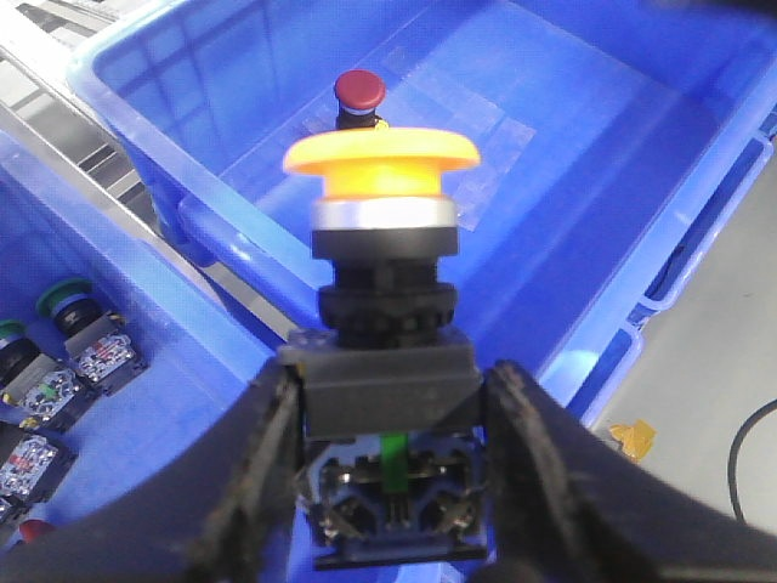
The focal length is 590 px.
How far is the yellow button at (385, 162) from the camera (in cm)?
10.9
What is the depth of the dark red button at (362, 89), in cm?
44.8
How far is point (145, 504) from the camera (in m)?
0.07
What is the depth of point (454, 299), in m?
0.11
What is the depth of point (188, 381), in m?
0.41
